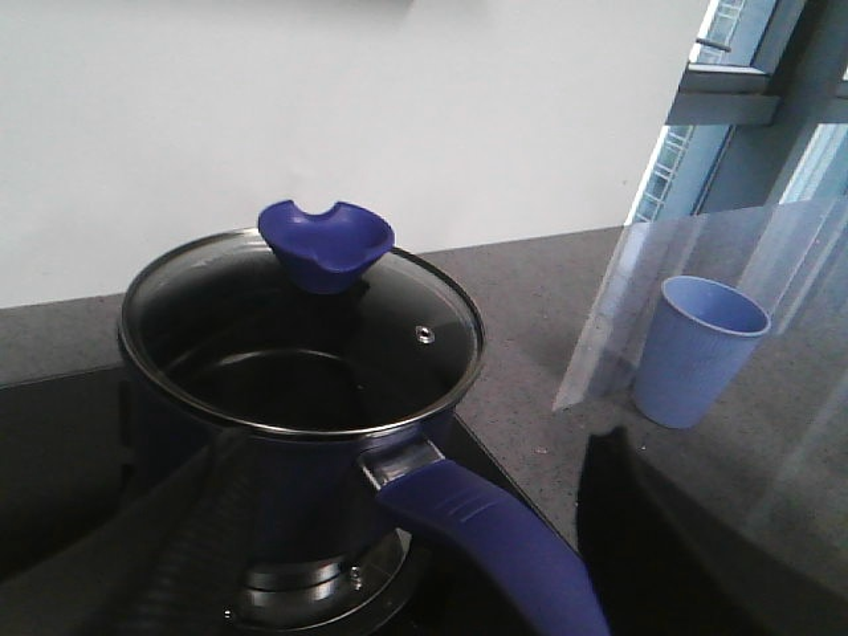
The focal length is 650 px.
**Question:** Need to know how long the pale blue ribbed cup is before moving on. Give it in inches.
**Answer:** Around 4.7 inches.

